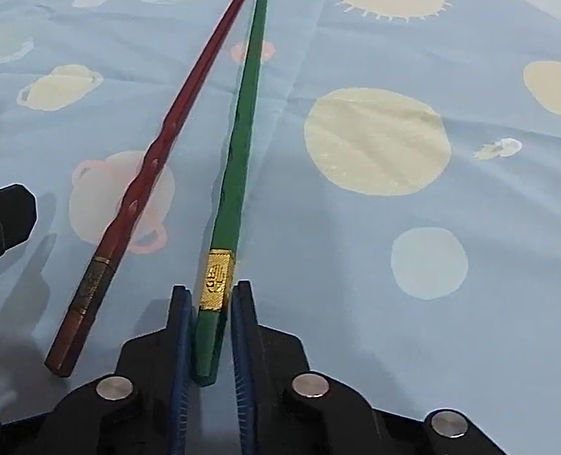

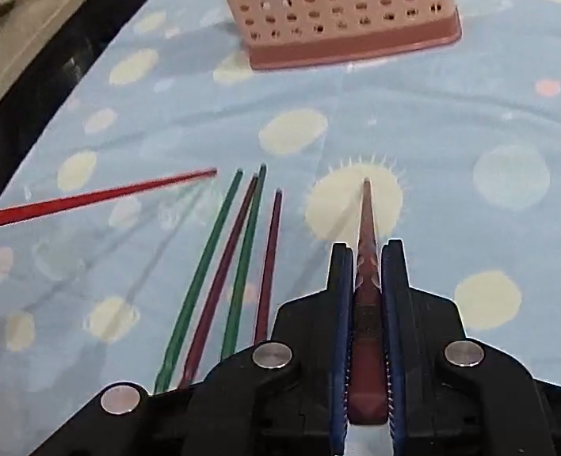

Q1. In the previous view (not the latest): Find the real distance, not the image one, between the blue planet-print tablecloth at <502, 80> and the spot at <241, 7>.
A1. Close to 13.1 centimeters.

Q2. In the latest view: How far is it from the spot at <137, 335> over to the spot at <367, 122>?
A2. approx 21.3 centimeters

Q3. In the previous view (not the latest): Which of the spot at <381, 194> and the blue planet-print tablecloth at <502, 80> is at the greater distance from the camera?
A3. the blue planet-print tablecloth at <502, 80>

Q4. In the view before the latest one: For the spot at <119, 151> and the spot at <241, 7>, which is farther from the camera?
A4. Farther: the spot at <241, 7>

